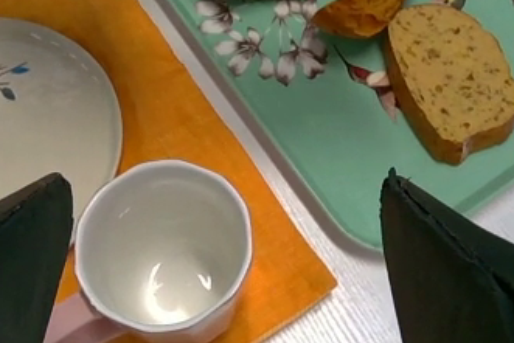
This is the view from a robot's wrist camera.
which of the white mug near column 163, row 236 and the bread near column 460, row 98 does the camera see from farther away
bread
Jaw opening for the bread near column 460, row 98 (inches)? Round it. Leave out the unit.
4
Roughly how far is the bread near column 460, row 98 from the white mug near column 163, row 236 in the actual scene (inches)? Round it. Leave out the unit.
9
